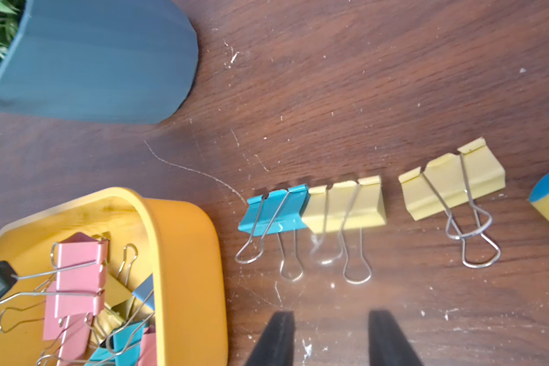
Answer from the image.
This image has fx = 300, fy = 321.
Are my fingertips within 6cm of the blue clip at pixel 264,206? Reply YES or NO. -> NO
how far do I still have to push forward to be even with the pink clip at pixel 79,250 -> Around 5.1in to go.
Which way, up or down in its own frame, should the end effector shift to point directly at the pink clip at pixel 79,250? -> Go down.
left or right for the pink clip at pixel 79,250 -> Left for the pink clip at pixel 79,250.
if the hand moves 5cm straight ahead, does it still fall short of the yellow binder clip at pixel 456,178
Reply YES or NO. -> YES
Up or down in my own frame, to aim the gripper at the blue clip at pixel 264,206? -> Go down.
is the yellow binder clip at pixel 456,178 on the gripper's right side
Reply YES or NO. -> YES
